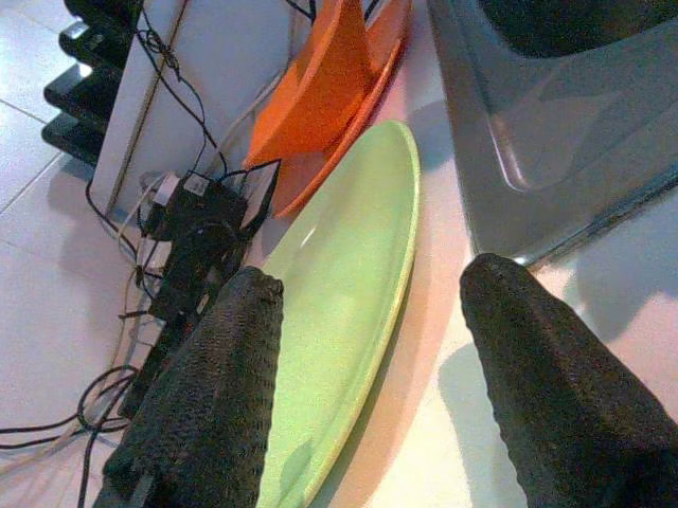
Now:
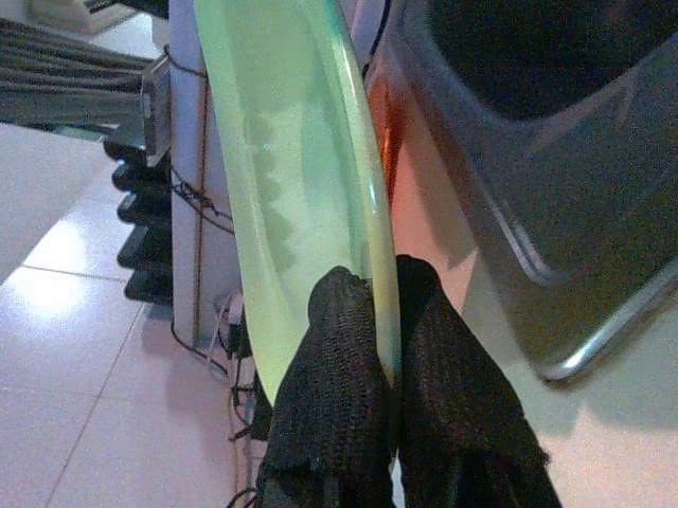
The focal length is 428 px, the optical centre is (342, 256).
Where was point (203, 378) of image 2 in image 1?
[107, 250]
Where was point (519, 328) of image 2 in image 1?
[479, 228]
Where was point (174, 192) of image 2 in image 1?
[136, 37]
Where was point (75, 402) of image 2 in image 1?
out of view
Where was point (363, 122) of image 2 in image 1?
moved
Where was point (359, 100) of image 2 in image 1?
moved
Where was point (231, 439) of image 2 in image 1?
[121, 317]
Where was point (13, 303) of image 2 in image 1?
out of view
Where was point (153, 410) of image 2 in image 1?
[42, 264]
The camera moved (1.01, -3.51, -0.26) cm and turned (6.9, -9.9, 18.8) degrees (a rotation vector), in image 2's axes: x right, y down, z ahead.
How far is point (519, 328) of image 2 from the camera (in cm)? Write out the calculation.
In image 1: (479, 228)
Lens distortion: small
Without the rotation = (479, 228) rotated by (-6.9, 9.9, -18.8) degrees = (554, 221)
Shift in y = 221 - 328 = -107 px
Pixels from centre = 221 - 256 = -35 px
Depth = (focal length × move down - pixels from centre × move ahead) / shift = (428 × (-3.51) - (-35) × (-0.26)) / (-107) = (-1502.28 - 9.1) / (-107) = -1511.38 / (-107) = 14.1 cm
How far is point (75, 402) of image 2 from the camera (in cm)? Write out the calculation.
In image 1: out of view, so can't triangulate
Estimated depth ≈ 72.2 cm
